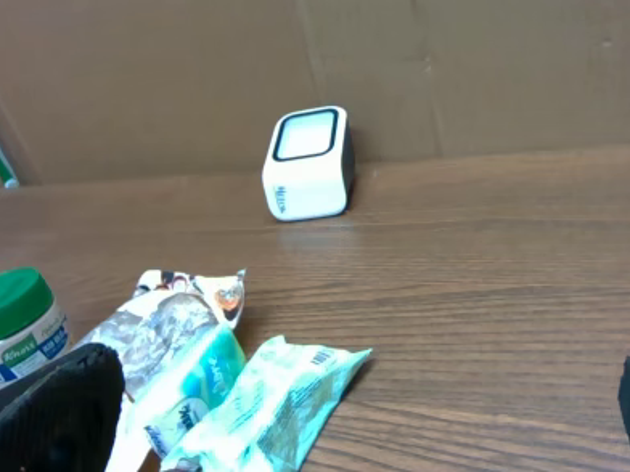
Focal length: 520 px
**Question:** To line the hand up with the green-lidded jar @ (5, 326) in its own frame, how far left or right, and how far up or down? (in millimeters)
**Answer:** The alignment correction needed for the green-lidded jar @ (5, 326) in the gripper's own frame is 263 millimeters to the left and 175 millimeters down.

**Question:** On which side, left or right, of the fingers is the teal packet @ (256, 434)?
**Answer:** Relative to the gripper, the teal packet @ (256, 434) is on the left.

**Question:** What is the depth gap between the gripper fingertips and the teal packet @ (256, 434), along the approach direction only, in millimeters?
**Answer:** Along where the gripper points, the separation between its tips and the teal packet @ (256, 434) is 123 millimeters.

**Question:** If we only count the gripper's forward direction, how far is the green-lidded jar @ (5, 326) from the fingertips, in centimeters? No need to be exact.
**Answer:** Only counting the approach direction, the green-lidded jar @ (5, 326) is forward of the fingertip plane by 22 centimeters.

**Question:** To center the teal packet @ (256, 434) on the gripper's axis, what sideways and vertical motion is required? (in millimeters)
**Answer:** In the gripper frame, pointing the fingers straight at the teal packet @ (256, 434) calls for a shift of 64 millimeters to the left and 167 millimeters down.

